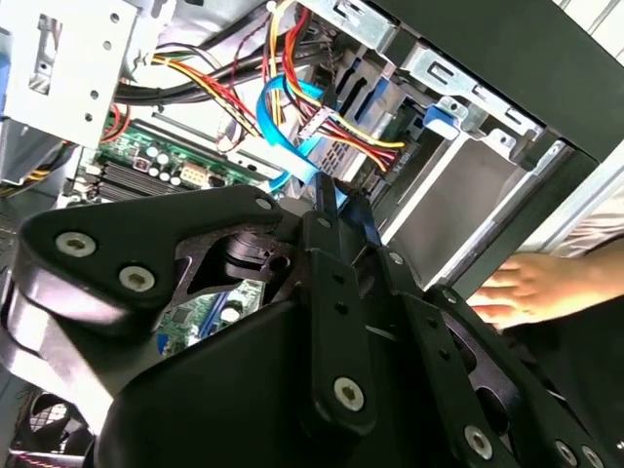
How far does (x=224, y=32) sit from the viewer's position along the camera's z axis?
282 mm

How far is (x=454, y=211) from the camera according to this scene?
0.882 feet

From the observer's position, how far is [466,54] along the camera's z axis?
0.503 feet

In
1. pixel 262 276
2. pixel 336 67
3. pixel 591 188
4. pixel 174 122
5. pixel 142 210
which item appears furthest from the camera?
pixel 591 188

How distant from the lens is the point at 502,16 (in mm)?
147

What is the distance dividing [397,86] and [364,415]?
176 mm

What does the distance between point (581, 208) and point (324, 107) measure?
16.56 inches

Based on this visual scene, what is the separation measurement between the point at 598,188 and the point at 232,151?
40.6cm

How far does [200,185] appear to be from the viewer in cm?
32.8

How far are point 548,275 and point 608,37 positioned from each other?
0.816 feet

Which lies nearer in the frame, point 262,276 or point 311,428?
point 311,428

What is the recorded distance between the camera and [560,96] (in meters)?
0.17

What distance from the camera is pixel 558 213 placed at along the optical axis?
17.49 inches

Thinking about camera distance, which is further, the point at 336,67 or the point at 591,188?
the point at 591,188

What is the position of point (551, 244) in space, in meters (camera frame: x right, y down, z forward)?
(0.296, 0.015, 0.471)

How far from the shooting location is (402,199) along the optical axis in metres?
0.21

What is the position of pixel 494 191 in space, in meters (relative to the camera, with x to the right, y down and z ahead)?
(0.113, -0.025, 0.236)

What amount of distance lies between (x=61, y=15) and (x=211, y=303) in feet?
1.06

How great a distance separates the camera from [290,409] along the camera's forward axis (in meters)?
0.07

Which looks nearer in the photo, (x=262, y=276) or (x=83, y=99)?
(x=262, y=276)

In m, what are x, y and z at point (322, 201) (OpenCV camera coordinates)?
(0.004, -0.011, 0.139)

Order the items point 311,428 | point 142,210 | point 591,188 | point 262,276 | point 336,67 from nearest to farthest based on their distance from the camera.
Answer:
point 311,428 → point 142,210 → point 262,276 → point 336,67 → point 591,188

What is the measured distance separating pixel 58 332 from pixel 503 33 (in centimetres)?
17.6
